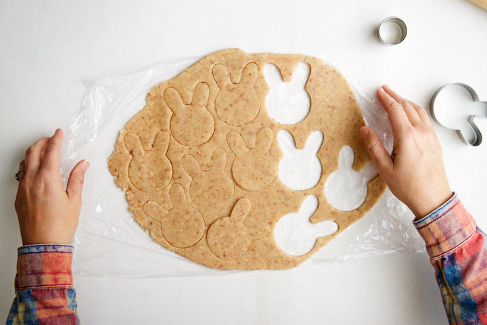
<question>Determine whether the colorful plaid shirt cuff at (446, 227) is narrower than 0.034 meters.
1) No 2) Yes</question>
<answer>1)</answer>
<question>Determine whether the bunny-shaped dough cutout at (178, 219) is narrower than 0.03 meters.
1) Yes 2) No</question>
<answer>2)</answer>
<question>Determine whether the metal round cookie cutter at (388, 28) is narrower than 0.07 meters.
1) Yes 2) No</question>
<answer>1)</answer>
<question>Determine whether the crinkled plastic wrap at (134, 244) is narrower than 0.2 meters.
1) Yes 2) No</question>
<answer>2)</answer>
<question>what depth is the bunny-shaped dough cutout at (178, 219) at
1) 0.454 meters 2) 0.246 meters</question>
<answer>1)</answer>
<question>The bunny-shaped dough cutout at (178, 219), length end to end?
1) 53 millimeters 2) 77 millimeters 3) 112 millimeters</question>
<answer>2)</answer>
